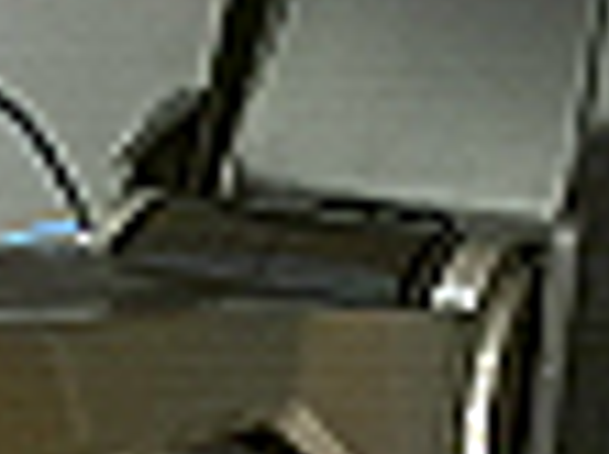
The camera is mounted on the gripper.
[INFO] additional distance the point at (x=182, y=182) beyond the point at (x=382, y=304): 0.156 m
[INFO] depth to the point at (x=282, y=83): 0.512 m
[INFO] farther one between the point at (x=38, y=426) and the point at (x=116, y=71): the point at (x=116, y=71)
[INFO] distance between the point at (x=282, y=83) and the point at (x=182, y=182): 0.071 m
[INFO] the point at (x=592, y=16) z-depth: 0.447 m
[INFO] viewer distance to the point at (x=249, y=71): 0.513 m
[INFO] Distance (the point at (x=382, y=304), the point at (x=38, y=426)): 0.174 m
